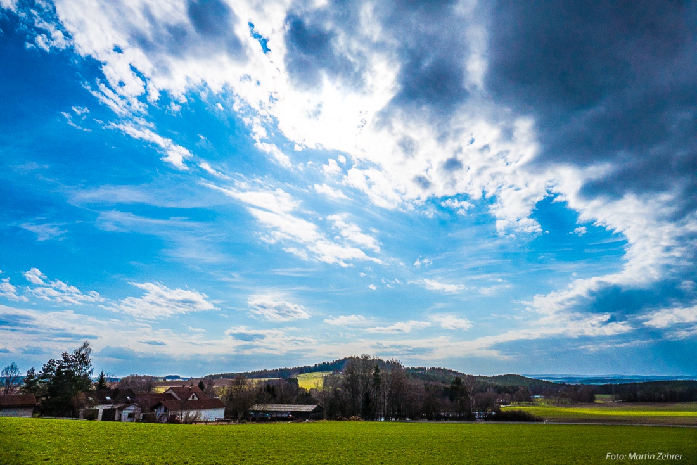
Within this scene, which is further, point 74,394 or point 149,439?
point 74,394

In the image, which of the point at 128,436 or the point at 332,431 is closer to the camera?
the point at 128,436

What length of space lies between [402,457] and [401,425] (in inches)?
1464

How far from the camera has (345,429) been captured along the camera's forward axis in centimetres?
5216

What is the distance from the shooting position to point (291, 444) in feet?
109

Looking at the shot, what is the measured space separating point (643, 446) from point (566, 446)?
6646 mm

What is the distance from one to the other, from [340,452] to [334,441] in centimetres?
715

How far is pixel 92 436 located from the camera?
2959 cm

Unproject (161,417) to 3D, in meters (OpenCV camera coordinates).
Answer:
(-34.19, 33.96, 68.31)

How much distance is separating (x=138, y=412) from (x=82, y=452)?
5275 cm

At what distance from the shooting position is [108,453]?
79.7 feet

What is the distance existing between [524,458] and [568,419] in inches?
2263

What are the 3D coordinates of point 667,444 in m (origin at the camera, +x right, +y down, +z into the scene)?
(29.63, 19.68, 34.62)

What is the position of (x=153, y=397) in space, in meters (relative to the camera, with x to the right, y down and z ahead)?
(-39.65, 33.59, 75.88)

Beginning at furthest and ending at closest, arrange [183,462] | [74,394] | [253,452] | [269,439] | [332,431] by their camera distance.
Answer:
1. [74,394]
2. [332,431]
3. [269,439]
4. [253,452]
5. [183,462]

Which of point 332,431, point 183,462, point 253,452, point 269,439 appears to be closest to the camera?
point 183,462

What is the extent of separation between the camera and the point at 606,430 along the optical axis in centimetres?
4831

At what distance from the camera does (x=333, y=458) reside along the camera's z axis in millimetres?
27156

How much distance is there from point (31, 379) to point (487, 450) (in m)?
78.5

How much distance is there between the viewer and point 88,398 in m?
75.1

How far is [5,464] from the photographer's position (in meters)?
19.3

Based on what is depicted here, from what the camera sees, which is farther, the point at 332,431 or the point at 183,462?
the point at 332,431

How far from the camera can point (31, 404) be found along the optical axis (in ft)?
193
